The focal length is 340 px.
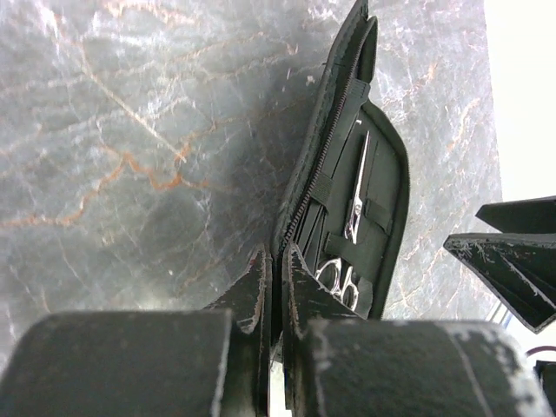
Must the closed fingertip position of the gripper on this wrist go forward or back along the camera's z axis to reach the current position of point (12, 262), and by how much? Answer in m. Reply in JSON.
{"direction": "back", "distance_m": 0.023}

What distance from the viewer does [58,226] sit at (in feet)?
0.448

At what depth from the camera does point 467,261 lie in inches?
9.77

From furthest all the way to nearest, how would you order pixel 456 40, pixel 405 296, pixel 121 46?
1. pixel 456 40
2. pixel 405 296
3. pixel 121 46

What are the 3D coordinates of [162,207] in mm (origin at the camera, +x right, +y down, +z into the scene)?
(-60, -1, 168)

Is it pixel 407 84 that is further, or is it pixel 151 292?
pixel 407 84

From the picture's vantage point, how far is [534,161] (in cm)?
61.5

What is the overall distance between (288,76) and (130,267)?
0.159 metres

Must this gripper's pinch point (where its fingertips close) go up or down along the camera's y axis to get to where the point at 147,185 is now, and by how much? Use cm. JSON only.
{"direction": "up", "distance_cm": 3.0}

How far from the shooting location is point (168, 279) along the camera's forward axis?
16.9cm

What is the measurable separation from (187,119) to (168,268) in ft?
0.254

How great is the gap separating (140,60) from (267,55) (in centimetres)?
8.6

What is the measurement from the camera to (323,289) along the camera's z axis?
0.095m

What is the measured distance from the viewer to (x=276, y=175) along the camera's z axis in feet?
0.728

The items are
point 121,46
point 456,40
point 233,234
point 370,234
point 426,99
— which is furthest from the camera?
point 456,40

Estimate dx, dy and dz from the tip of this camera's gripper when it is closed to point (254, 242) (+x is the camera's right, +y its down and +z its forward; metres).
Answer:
(-0.016, 0.001, 0.058)

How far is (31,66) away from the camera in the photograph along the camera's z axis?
132mm

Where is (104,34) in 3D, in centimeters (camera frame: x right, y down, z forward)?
(-8.0, -7.9, 15.1)

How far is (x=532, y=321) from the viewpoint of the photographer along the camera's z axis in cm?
21.6

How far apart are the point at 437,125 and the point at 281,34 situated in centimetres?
26.4

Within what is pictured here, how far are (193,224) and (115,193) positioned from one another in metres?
0.042

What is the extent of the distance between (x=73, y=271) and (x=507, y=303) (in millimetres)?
258

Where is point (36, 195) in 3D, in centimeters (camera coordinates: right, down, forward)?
(-9.6, -0.6, 13.2)

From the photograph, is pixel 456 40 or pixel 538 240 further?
pixel 456 40

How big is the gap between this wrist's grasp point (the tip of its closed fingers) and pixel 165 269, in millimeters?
60

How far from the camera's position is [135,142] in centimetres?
15.9

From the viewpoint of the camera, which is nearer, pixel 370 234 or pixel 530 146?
pixel 370 234
